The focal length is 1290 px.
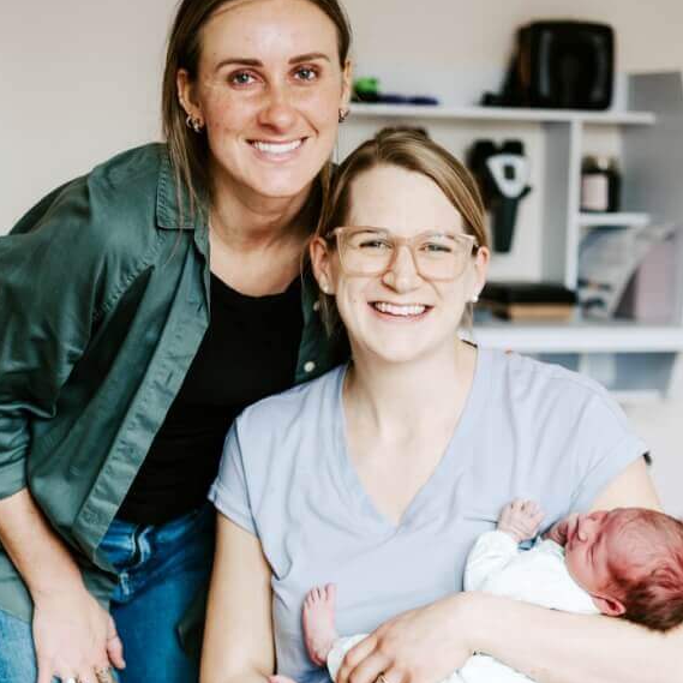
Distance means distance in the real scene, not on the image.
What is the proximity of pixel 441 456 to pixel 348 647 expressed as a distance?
28 cm

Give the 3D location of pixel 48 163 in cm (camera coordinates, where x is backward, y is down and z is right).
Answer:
(-280, -39, -64)

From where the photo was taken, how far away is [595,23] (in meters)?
3.09

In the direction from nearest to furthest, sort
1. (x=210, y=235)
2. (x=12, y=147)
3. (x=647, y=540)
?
1. (x=647, y=540)
2. (x=210, y=235)
3. (x=12, y=147)

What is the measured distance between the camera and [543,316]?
3.00 metres

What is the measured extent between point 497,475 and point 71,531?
23.7 inches

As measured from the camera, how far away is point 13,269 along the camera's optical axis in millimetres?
1683

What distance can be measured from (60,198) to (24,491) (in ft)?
1.35

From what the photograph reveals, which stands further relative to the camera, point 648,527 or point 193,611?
point 193,611

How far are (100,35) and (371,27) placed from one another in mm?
640

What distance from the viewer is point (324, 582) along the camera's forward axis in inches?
65.1

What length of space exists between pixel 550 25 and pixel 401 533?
1.76 m

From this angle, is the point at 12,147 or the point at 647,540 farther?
the point at 12,147

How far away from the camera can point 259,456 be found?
5.75 ft

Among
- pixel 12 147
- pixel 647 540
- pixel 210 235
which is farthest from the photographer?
pixel 12 147

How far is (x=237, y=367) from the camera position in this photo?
184 centimetres

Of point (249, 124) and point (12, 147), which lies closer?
point (249, 124)

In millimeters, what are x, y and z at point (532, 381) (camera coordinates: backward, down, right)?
(-1713, 52, 252)

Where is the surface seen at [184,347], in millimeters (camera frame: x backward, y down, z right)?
(-1751, 8, -213)

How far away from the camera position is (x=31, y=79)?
9.14 feet

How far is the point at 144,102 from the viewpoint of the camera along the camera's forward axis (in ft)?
9.34

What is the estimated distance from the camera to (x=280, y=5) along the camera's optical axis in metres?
1.69

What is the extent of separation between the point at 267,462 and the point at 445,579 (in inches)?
11.6
